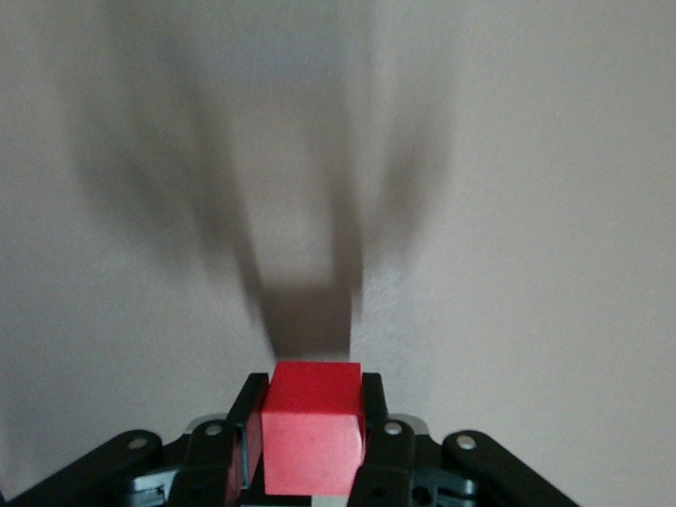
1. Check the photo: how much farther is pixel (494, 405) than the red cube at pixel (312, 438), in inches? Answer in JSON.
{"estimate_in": 3.0}
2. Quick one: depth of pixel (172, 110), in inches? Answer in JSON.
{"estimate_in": 5.8}
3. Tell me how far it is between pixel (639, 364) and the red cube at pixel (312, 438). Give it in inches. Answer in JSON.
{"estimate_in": 6.5}
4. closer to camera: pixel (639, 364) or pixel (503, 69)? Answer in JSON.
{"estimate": "pixel (503, 69)"}
